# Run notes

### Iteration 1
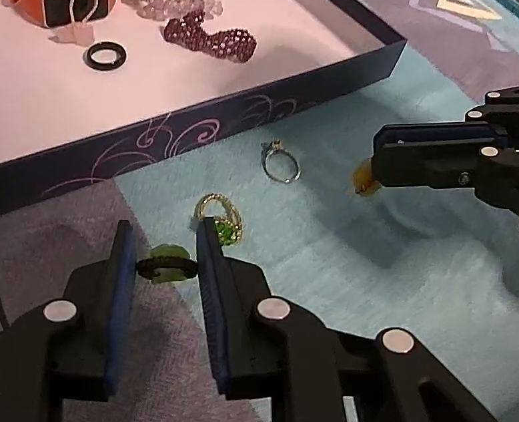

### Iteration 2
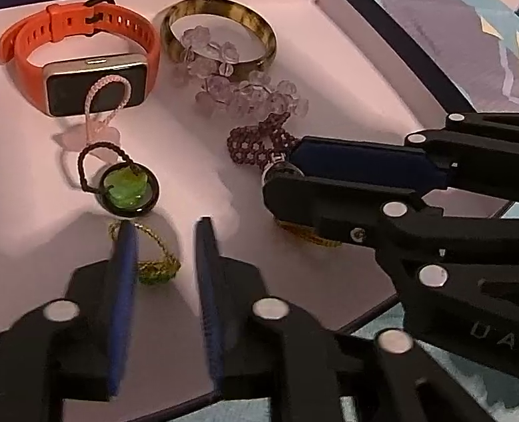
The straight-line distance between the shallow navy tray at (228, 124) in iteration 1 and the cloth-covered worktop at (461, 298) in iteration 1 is 142 millimeters.
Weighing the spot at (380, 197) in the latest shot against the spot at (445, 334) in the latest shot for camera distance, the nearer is the spot at (445, 334) in the latest shot.
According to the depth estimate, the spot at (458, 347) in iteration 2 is 86 millimeters from the camera.
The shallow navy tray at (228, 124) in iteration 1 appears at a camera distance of 184 millimeters.
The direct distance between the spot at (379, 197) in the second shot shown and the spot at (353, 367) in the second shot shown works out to 59 millimeters.
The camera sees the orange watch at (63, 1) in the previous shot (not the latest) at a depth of 194 millimeters.
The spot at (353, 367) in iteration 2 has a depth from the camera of 79 millimeters.
